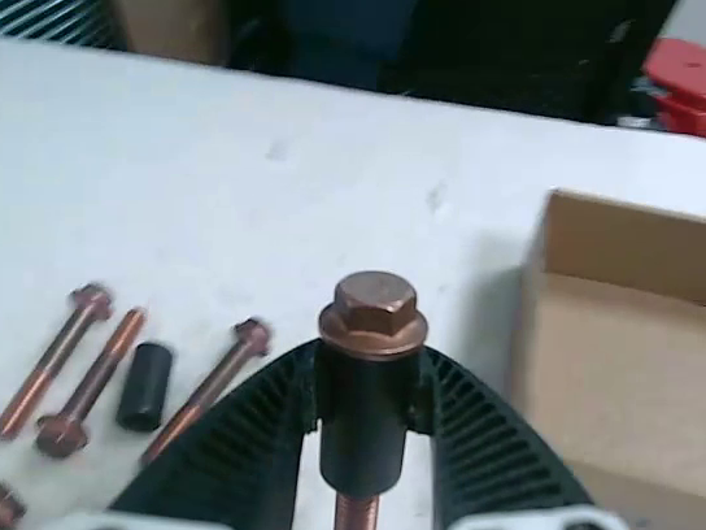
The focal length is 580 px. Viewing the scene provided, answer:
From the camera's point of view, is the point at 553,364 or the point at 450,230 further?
the point at 450,230

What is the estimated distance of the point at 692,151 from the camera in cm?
47.8

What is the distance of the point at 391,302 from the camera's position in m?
0.12

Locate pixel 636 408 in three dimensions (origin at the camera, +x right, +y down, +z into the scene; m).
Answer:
(0.134, 0.068, 0.271)

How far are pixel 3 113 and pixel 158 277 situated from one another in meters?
0.24

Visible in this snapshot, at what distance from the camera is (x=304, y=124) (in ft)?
1.56

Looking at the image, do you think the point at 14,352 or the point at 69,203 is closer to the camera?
the point at 14,352

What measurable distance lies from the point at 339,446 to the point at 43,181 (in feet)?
1.15

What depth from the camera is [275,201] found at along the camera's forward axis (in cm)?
39.4

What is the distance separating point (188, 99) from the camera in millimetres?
497

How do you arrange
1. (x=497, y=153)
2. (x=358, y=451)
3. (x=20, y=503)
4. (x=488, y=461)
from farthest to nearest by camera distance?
(x=497, y=153), (x=20, y=503), (x=358, y=451), (x=488, y=461)

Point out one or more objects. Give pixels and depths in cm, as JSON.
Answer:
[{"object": "copper bolt", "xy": [375, 309], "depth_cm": 11.5}]

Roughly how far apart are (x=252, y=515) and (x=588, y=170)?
42.7 cm

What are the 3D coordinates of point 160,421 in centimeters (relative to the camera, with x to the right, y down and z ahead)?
(-8.2, 6.7, 25.7)

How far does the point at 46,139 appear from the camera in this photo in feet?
1.45

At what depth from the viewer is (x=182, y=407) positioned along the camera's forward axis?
0.851ft

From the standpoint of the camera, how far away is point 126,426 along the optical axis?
25.6 cm

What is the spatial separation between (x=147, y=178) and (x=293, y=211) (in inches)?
4.17
